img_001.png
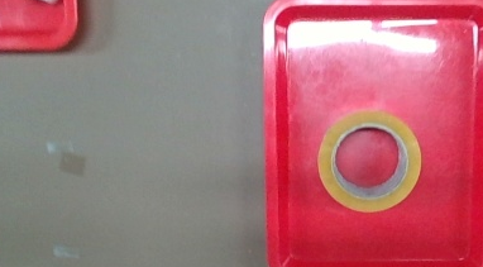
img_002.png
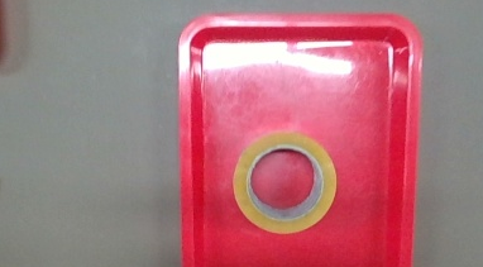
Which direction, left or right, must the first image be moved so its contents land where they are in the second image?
Left.
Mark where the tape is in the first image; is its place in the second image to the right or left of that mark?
Left.
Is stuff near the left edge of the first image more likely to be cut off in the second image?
Yes.
